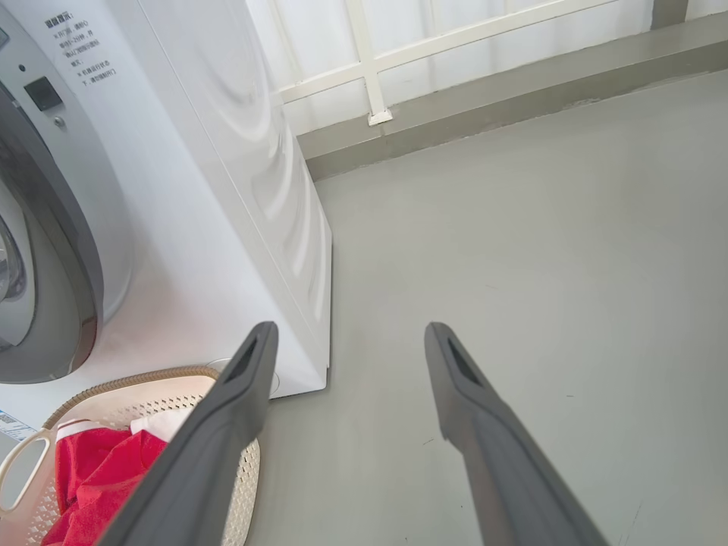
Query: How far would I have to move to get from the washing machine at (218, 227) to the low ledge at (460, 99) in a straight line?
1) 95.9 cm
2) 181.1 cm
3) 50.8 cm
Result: 1)
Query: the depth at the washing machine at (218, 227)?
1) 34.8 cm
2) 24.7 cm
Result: 1)
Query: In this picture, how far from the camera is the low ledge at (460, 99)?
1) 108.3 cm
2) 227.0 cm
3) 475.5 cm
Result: 1)
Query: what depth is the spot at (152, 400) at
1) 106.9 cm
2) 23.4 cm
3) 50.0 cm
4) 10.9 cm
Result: 3)
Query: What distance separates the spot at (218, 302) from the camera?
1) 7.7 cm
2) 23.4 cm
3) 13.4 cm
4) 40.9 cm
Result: 4)
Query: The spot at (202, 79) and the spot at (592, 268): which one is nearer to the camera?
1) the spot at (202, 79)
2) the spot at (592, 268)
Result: 1)
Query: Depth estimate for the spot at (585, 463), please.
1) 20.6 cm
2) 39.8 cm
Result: 2)
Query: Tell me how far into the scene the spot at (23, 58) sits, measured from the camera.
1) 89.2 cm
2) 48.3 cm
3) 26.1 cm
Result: 3)
